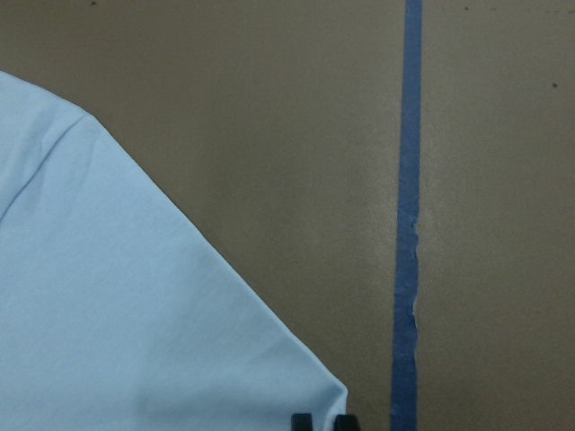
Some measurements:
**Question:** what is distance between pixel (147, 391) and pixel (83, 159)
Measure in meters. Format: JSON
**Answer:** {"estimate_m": 0.129}

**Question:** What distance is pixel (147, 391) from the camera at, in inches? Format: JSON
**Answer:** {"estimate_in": 6.8}

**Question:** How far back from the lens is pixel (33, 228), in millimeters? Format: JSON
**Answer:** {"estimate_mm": 212}

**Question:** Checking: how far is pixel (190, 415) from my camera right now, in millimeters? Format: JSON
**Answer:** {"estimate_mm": 168}

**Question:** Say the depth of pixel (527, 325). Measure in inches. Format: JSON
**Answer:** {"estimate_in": 6.8}

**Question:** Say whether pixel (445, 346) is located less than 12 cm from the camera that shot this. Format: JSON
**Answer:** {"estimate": false}

